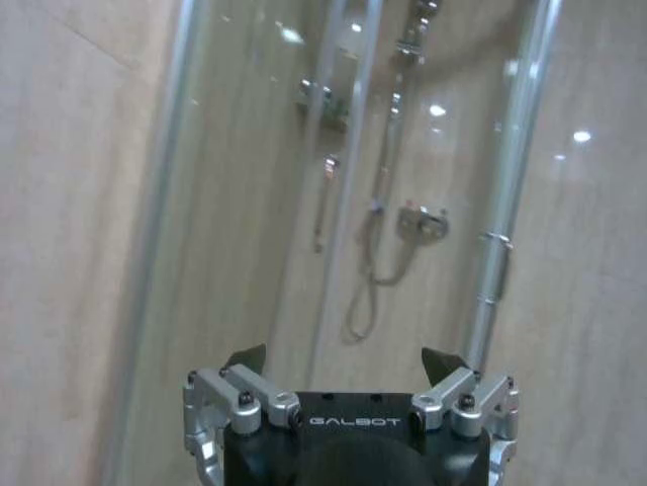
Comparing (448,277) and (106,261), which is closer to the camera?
(106,261)

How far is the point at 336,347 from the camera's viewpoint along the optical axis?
1528 mm

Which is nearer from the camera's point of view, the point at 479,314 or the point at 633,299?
the point at 479,314

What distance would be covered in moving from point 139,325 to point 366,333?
3.049ft

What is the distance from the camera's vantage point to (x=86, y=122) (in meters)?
0.704

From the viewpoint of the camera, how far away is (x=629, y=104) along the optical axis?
1.226 metres

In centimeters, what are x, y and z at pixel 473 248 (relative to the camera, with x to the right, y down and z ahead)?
(60.7, 1.5, 137.8)

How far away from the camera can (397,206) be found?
1.485 m

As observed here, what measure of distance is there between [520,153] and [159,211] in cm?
104.2

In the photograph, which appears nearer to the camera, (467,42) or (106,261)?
(106,261)

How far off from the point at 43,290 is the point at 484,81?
61.50 inches

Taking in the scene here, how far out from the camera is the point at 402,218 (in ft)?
4.822

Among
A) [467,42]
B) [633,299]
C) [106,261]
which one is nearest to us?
[106,261]

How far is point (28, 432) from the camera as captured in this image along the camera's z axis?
2.338ft

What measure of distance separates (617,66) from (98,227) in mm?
1758

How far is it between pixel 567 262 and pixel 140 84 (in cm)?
151.4

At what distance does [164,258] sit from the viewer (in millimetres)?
890

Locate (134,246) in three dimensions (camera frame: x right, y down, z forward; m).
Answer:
(-0.512, 0.006, 0.862)

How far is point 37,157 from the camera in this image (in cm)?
63.7

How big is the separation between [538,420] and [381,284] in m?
0.728

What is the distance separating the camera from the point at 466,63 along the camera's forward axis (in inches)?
55.71

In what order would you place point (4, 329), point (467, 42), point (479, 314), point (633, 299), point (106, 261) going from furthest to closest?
point (467, 42), point (633, 299), point (479, 314), point (106, 261), point (4, 329)

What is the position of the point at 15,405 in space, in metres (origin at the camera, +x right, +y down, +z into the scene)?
(-0.653, 0.253, 0.681)
